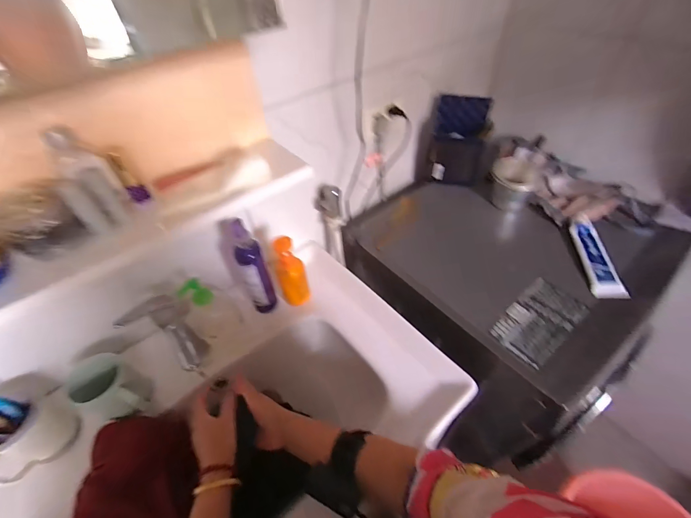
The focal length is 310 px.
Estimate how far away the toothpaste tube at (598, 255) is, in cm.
63.1
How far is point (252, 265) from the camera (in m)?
0.57
